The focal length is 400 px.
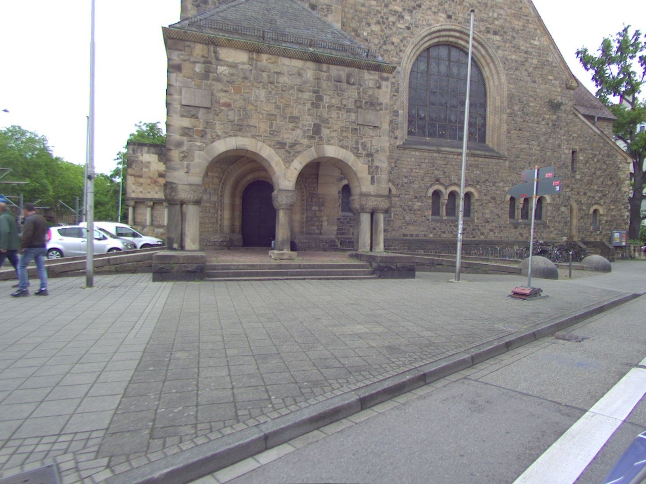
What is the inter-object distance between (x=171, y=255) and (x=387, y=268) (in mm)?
5845

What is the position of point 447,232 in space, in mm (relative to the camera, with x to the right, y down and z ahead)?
(6919, -514, 22187)

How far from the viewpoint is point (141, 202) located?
85.4 ft

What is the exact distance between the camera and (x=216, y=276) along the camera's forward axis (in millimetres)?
10471

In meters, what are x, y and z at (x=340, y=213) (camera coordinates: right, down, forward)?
(0.91, -1.42, 20.43)

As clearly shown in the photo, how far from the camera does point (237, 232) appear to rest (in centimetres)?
1768

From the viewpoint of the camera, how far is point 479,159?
22.8 metres

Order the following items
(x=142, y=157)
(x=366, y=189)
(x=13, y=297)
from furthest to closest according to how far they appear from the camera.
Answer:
(x=142, y=157), (x=366, y=189), (x=13, y=297)

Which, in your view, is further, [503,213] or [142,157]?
[142,157]

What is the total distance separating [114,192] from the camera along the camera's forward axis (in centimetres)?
3843

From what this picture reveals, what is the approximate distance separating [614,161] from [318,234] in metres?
22.5

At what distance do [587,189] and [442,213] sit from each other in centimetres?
1180

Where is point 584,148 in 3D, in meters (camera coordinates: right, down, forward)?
(17.29, -5.99, 26.24)

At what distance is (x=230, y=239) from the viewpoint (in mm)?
17168

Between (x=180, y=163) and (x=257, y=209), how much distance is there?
7.10 meters

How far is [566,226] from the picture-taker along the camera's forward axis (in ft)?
80.9

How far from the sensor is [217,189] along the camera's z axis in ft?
55.8

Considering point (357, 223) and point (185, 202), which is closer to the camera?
point (185, 202)

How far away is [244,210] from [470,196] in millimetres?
13119

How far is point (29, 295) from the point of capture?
7795mm

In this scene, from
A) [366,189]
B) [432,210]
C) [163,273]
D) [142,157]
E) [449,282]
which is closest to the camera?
[163,273]

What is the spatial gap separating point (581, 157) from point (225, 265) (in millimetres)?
25800

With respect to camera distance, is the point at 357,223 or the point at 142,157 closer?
the point at 357,223
